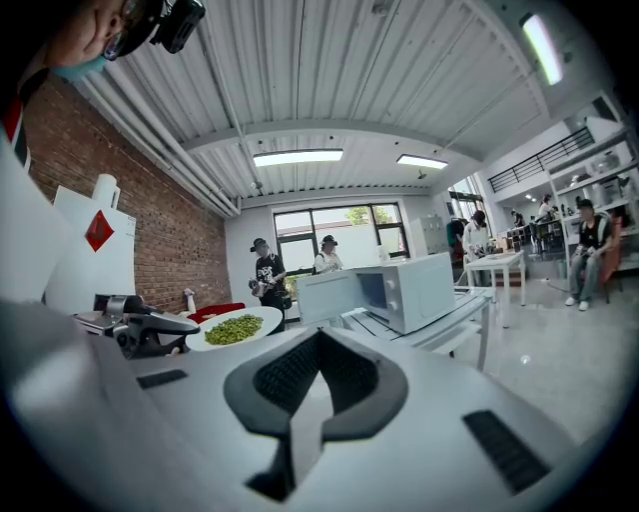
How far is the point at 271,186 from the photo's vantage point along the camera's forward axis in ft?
8.99

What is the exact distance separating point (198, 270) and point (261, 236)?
1442 millimetres

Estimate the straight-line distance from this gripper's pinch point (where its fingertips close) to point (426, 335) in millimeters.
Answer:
499

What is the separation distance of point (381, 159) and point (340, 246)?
1.95 m

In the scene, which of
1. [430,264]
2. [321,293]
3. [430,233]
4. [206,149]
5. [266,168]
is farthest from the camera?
[430,233]

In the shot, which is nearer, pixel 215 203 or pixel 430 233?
pixel 215 203

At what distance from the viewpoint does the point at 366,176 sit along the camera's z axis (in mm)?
2834

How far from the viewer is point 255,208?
308.7cm

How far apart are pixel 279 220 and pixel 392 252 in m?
2.82

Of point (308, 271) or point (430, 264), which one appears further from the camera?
point (308, 271)

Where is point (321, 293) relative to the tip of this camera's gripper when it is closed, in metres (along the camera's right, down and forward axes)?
(0.015, 0.154, 0.625)

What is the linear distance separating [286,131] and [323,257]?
61.28 inches

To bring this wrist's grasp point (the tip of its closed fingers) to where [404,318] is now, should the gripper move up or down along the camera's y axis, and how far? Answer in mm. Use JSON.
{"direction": "down", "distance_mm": 147}

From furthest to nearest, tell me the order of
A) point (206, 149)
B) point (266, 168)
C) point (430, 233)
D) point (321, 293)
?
point (430, 233)
point (266, 168)
point (206, 149)
point (321, 293)

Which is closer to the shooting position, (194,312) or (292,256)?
(194,312)

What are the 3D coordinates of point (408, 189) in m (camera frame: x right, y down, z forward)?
(2.274, -1.610, 3.370)

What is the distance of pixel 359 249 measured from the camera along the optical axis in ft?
11.12

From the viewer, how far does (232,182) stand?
2.28 m

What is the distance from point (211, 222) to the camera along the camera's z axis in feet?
7.72

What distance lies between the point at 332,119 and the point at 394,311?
201.1cm

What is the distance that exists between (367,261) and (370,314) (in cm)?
282.7

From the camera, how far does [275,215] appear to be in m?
3.33

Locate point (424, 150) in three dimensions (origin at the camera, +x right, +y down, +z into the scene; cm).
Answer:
(181.8, -177.0, 200.1)

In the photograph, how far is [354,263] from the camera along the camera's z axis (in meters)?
3.34

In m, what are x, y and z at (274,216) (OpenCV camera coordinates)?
(-1.069, -0.820, 3.319)

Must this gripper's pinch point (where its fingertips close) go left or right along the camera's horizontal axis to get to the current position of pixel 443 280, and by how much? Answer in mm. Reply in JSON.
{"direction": "right", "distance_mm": 446}

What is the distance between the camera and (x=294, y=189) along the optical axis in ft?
9.84
